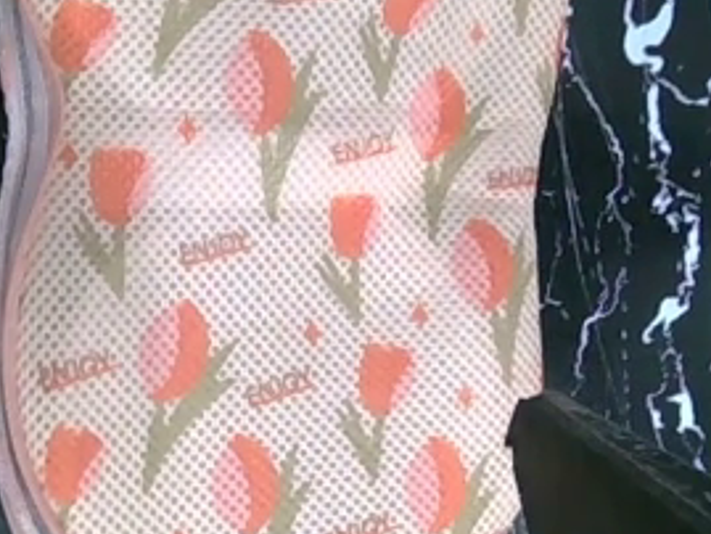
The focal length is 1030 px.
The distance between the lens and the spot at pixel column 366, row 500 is 0.327 meters.
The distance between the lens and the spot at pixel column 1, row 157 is 0.313 meters.
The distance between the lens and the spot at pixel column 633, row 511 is 0.111 meters.
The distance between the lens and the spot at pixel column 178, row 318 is 0.302 meters.
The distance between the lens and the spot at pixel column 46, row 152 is 0.284 meters.
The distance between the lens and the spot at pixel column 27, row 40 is 0.281 meters.
